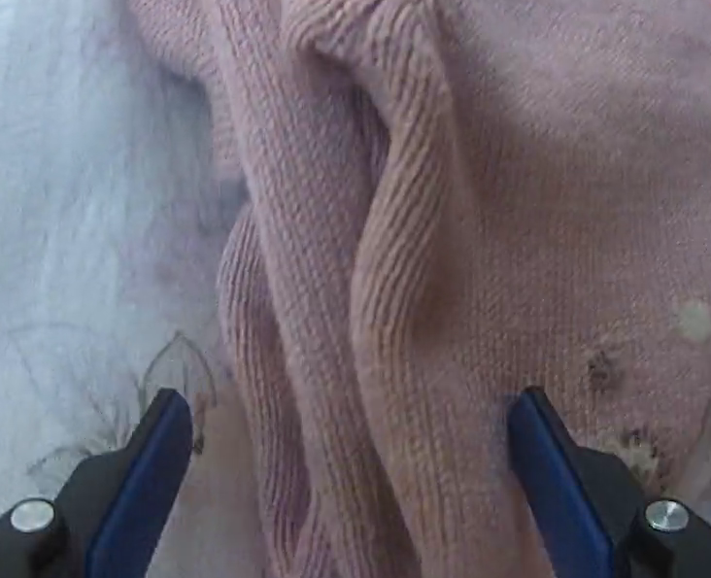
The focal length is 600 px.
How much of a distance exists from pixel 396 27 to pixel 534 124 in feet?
0.160

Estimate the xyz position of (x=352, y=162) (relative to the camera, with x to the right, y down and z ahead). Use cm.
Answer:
(-0.1, -2.2, 10.1)

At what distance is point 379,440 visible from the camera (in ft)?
0.329

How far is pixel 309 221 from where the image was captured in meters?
0.102

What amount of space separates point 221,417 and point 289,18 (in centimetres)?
8.4

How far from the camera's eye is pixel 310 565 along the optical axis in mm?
122

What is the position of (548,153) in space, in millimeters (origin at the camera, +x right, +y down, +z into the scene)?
(44, -30, 128)

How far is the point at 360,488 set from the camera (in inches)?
4.08

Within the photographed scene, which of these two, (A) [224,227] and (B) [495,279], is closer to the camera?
(B) [495,279]

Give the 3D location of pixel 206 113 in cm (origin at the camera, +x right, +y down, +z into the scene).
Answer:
(-4.0, -4.6, 15.0)

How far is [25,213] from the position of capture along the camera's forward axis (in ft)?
0.393

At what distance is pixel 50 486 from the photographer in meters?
0.105

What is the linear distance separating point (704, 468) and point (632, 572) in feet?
0.348

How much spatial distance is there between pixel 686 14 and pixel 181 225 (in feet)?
0.576

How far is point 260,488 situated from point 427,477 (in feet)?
0.143

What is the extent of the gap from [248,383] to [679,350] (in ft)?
0.365

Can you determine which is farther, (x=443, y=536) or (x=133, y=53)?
(x=133, y=53)

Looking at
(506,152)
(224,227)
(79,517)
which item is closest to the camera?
(79,517)

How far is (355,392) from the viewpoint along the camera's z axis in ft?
0.339

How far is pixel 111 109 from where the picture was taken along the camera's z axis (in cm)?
13.8

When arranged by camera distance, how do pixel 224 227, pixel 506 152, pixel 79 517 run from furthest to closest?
pixel 224 227
pixel 506 152
pixel 79 517

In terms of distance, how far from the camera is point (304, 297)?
10.3 cm

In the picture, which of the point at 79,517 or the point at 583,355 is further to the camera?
the point at 583,355
